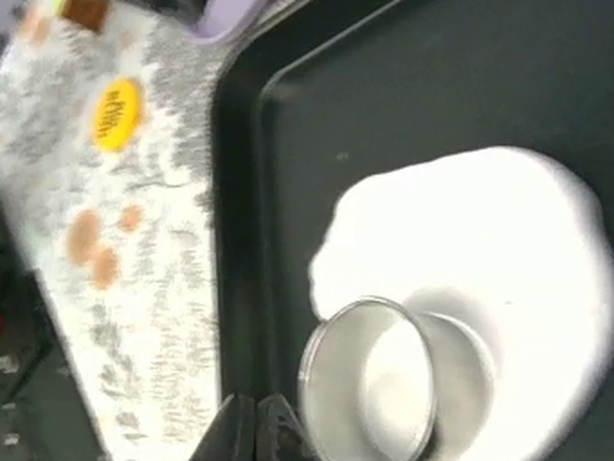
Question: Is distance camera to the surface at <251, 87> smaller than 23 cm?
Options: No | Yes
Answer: No

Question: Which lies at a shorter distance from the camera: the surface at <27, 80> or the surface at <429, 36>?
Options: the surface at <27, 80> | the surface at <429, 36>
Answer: the surface at <429, 36>

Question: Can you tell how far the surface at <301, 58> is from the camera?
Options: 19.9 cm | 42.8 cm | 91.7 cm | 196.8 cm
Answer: 42.8 cm

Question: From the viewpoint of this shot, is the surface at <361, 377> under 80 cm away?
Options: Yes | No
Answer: Yes

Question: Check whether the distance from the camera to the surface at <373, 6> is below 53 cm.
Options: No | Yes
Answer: Yes

